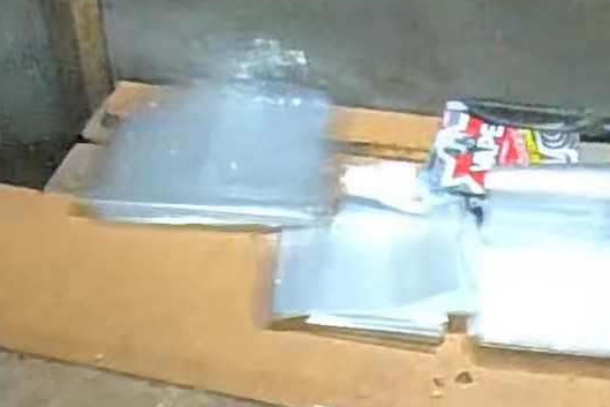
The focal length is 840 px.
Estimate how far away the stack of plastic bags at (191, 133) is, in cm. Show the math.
Opposite edges: (80, 196), (332, 196)
Real span ~ 27.0 cm
Span in pixels = 332 - 80 = 252 px
Distance from the camera = focal length * real span / span in pixels = 840 * 27.0 / 252 = 90.0 cm
